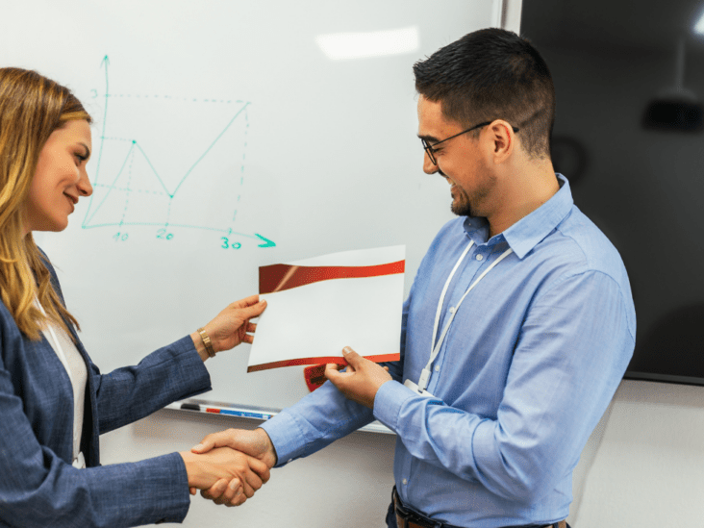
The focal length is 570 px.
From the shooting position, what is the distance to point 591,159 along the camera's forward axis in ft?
4.11

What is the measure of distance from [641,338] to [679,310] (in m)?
0.10

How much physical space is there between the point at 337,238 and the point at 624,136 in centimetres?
69

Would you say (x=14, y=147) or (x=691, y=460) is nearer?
(x=14, y=147)

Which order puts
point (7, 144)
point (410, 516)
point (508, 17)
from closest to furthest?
point (7, 144) → point (410, 516) → point (508, 17)

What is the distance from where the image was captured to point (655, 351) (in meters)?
1.26

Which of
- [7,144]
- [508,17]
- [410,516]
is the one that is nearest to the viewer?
[7,144]

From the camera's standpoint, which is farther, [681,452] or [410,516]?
[681,452]

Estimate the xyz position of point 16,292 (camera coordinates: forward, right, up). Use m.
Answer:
(0.91, -0.53, -0.05)

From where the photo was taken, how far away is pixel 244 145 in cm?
143

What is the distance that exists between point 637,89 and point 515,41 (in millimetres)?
392

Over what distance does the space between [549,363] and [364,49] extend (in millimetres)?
878

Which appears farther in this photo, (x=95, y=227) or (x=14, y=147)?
(x=95, y=227)

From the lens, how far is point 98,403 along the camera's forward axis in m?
1.19

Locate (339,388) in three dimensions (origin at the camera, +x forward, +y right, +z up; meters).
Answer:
(1.10, -0.02, -0.24)

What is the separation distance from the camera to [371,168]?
1375mm

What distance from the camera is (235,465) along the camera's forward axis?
1.10 meters

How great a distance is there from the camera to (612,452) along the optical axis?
1.34m

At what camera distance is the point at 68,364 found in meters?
1.01

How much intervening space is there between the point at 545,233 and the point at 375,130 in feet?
1.78

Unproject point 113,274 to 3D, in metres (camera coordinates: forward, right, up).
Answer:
(1.50, -0.63, -0.03)

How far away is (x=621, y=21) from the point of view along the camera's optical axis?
1233 mm

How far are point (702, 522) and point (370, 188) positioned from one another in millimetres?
1107
